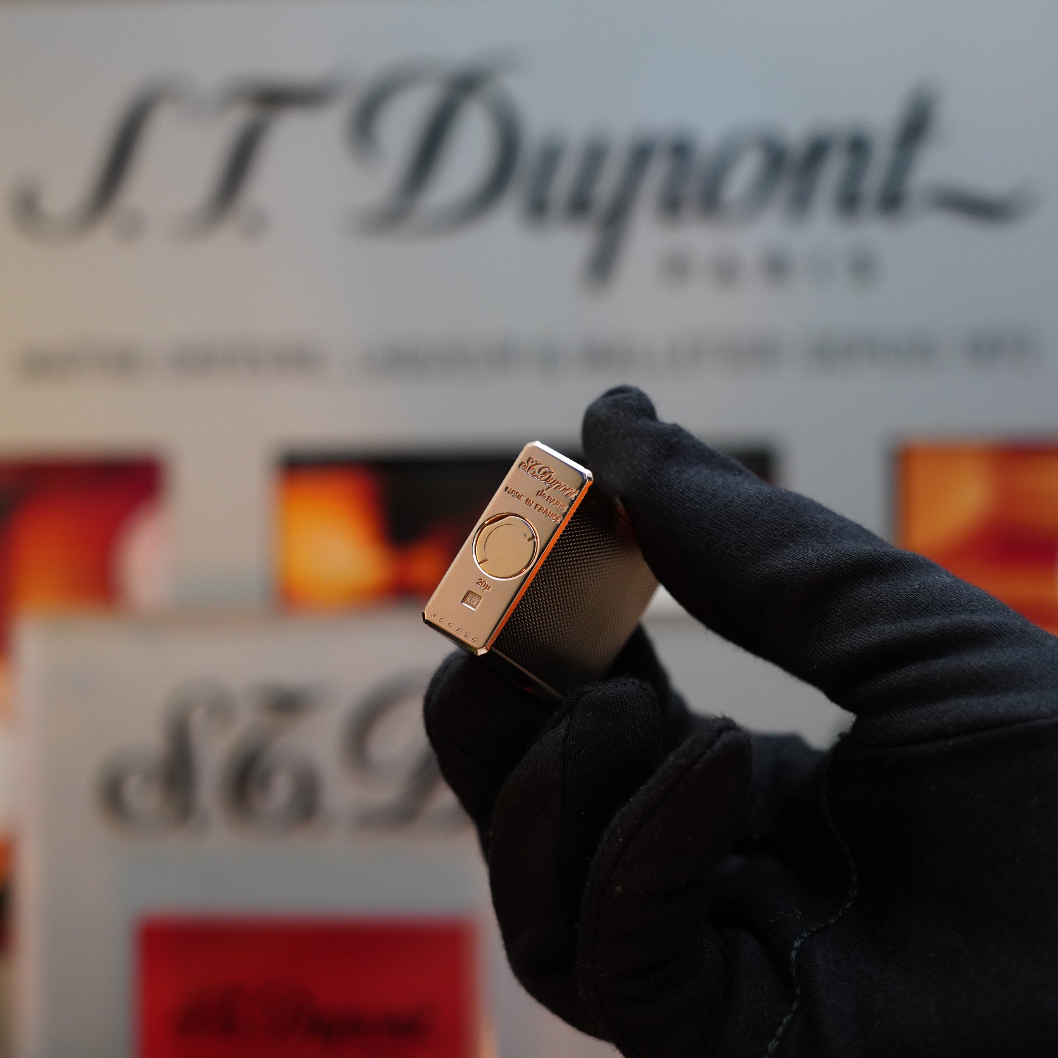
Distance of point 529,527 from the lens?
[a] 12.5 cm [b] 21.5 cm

b

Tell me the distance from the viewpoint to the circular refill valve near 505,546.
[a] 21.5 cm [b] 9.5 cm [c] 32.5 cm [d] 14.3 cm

a

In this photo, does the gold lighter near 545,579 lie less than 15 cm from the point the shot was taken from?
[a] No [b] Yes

a

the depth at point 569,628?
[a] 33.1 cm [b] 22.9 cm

b

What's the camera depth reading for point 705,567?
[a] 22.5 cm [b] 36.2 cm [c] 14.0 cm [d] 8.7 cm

a

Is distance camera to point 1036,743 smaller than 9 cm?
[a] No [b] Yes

a

